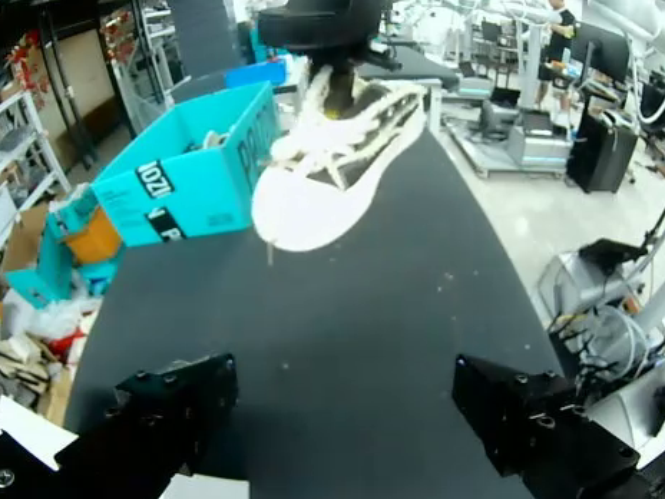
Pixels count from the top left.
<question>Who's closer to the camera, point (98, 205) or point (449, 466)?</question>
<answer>Point (449, 466).</answer>
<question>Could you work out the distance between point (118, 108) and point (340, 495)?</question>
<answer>407.8 centimetres.</answer>
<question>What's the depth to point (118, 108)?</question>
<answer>268.6 centimetres.</answer>
